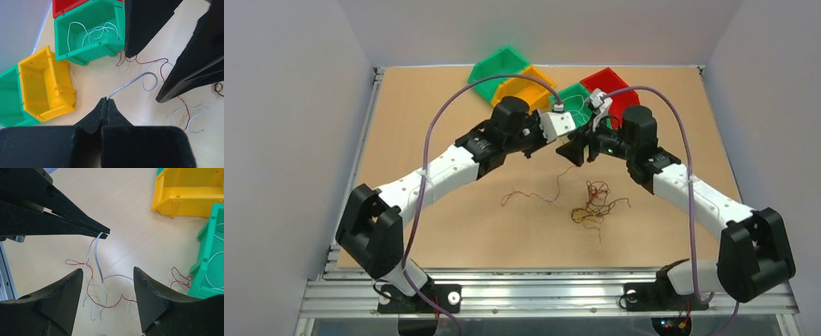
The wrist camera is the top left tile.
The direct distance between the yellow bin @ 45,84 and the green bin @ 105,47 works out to 25.4 cm.
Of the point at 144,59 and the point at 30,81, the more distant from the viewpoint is the point at 30,81.
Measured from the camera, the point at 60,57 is 32.5 cm away.
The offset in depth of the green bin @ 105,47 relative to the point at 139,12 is 18.9 cm.
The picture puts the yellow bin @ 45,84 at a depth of 43.7 cm.
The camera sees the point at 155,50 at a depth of 32.2 cm.
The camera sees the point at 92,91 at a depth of 37.4 cm.
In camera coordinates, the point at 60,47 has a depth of 34.4 cm.
